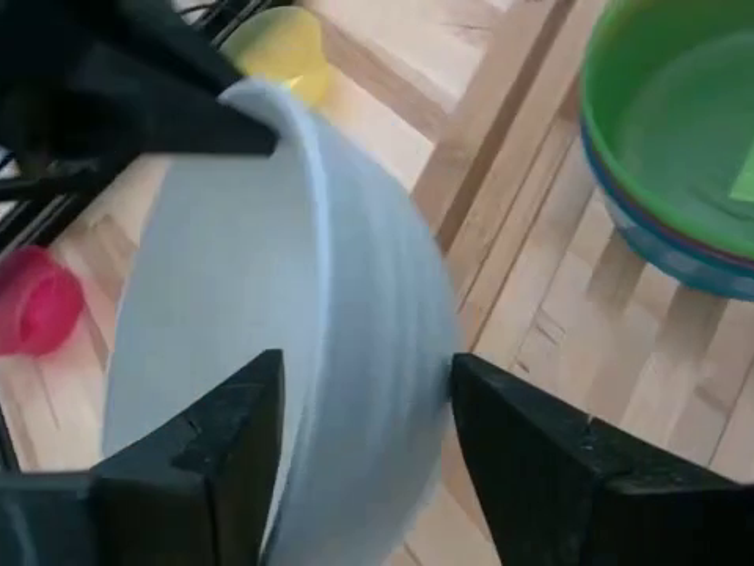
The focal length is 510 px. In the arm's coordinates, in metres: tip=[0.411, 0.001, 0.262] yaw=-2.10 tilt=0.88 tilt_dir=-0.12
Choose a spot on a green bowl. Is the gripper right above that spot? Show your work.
Green bowl: at (701, 65)
Spot straight below the gripper: (371, 372)
Offset right in the image ≈ 0.097 m
Offset up in the image ≈ 0.109 m
Image right, in the arm's axes = (cos(yaw), sin(yaw)) = (cos(-2.10), sin(-2.10)) = (-0.505, -0.863)
Image up, in the arm's axes = (-sin(yaw), cos(yaw)) = (0.863, -0.505)
Move = offset right × image right + offset up × image up = 0.097 × (-0.505, -0.863) + 0.109 × (0.863, -0.505) = (0.045, -0.139) m
New position = tip + move = (0.411, 0.001) + (0.045, -0.139) = (0.456, -0.138) m
Length of the move = √(0.045² + (-0.139)²) = 0.146 m
Lined up (within 0.02 m)? 0.146 ≥ 0.02, so no
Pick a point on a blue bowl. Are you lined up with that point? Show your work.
Blue bowl: at (704, 272)
Spot straight below the gripper: (371, 372)
Offset right in the image ≈ 0.083 m
Offset up in the image ≈ 0.040 m
Image right, in the arm's axes = (cos(yaw), sin(yaw)) = (cos(-2.10), sin(-2.10)) = (-0.505, -0.863)
Image up, in the arm's axes = (-sin(yaw), cos(yaw)) = (0.863, -0.505)
Move = offset right × image right + offset up × image up = 0.083 × (-0.505, -0.863) + 0.040 × (0.863, -0.505) = (-0.007, -0.092) m
New position = tip + move = (0.411, 0.001) + (-0.007, -0.092) = (0.404, -0.091) m
Length of the move = √((-0.007)² + (-0.092)²) = 0.092 m
Lined up (within 0.02 m)? 0.092 ≥ 0.02, so no
